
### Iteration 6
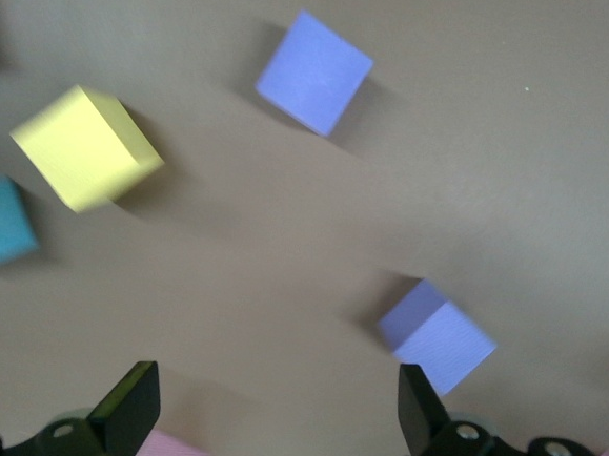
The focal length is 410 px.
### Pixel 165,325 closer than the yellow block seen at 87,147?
no

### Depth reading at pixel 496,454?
It's about 0.099 meters away.

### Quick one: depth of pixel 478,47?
Depth: 0.334 meters.

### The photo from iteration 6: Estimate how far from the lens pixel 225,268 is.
Pixel 225,268 sits about 0.366 meters away.

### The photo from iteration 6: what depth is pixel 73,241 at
About 0.358 meters.


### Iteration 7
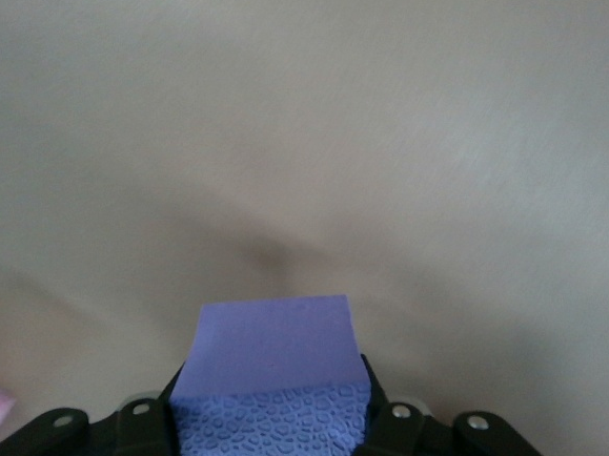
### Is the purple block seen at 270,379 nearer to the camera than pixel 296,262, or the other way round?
The purple block seen at 270,379, I think.

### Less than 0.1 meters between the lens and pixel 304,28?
no

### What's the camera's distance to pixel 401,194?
Maybe 0.195 meters.


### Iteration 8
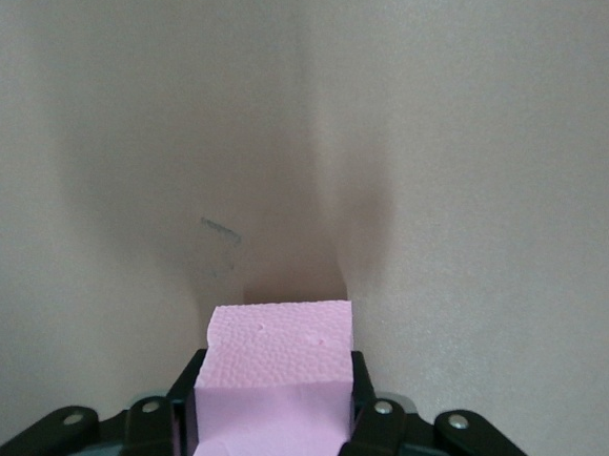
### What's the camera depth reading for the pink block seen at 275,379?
Roughly 0.127 meters from the viewpoint.

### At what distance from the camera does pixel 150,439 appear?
0.095 meters or so.

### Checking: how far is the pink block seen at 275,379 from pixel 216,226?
Best guess: 0.078 meters.


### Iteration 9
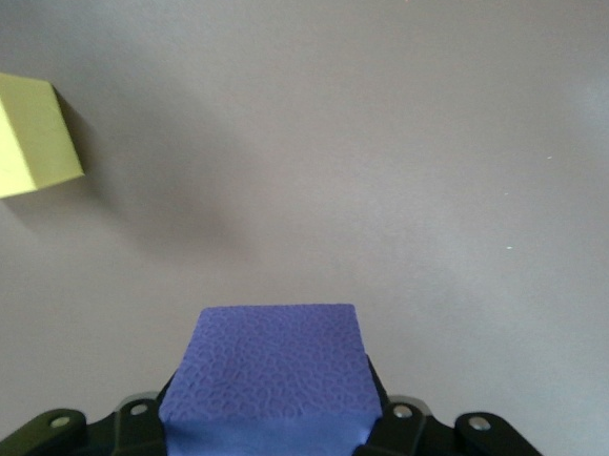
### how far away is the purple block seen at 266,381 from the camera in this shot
I'd say 0.115 meters.

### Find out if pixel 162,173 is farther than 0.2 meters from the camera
yes

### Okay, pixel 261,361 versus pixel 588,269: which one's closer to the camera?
Pretty sure it's pixel 261,361.


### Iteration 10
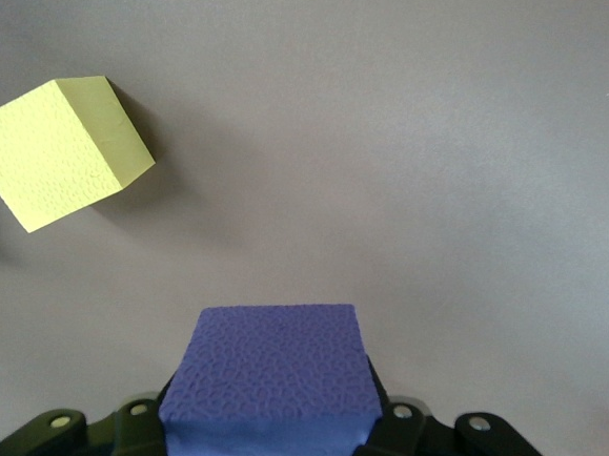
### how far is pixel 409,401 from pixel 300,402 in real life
The distance is about 0.290 meters.

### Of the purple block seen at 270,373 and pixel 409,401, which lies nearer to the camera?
The purple block seen at 270,373 is closer to the camera.

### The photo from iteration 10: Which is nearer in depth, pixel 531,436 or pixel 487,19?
That would be pixel 487,19.


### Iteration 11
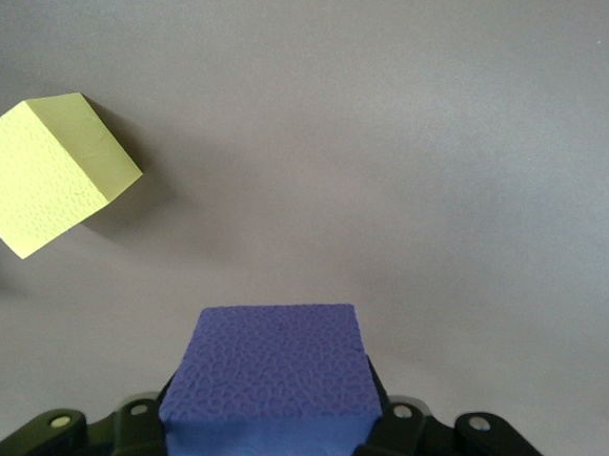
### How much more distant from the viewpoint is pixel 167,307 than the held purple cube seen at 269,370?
Just about 0.187 meters.

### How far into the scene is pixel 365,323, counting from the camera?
It's about 0.322 meters away.

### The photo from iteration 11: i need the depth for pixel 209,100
Pixel 209,100 sits about 0.252 meters away.

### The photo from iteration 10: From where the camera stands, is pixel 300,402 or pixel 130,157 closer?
Pixel 300,402, it seems.

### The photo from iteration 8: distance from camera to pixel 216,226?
About 0.180 meters.

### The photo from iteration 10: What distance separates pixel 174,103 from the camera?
That's 0.257 meters.

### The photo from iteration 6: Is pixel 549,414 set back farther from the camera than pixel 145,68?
yes

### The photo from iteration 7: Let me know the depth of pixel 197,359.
0.132 meters from the camera.

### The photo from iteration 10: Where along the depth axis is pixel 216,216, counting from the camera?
0.286 meters or so.

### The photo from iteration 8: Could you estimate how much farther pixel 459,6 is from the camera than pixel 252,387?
0.028 meters farther.

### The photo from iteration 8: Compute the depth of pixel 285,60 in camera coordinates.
I'd estimate 0.162 meters.

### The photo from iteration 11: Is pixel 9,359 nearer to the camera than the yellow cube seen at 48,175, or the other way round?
The yellow cube seen at 48,175, by the look of it.

